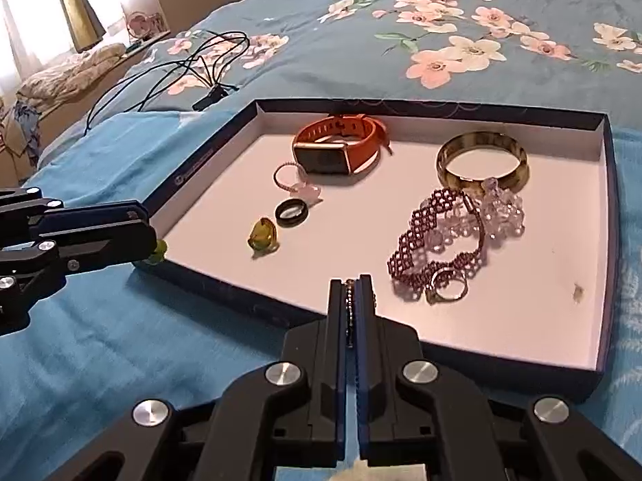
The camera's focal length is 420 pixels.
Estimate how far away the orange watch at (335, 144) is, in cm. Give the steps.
True span ~ 7.1 cm
Endpoints: (292, 146), (388, 143)
Span in the image = sqrt((388 - 292)**2 + (146 - 143)**2) = 96 px
Depth = focal length * true span / span in the image = 420 * 7.1 / 96 = 31.1 cm
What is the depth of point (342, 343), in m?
0.093
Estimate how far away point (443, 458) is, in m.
0.056
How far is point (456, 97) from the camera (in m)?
0.487
